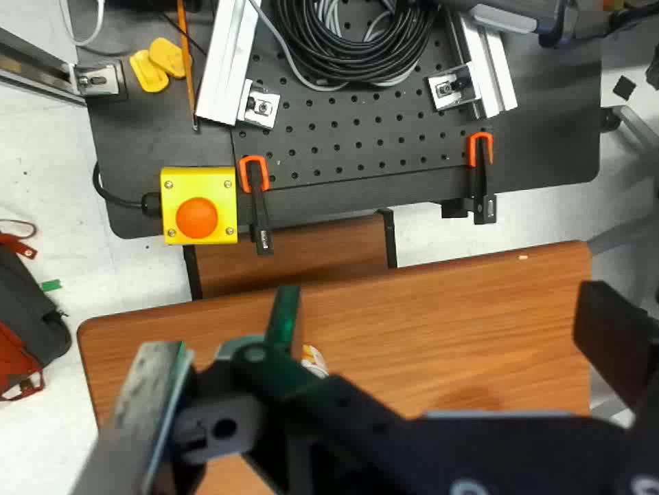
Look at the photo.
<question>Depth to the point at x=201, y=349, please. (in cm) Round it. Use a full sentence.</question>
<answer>Along the camera's viewing axis, the point at x=201, y=349 is 56cm out.</answer>
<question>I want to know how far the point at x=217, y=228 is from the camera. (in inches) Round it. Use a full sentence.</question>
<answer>The point at x=217, y=228 sits 20in from the camera.</answer>
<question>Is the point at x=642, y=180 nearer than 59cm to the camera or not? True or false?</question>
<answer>false</answer>
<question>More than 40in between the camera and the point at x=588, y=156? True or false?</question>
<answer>false</answer>
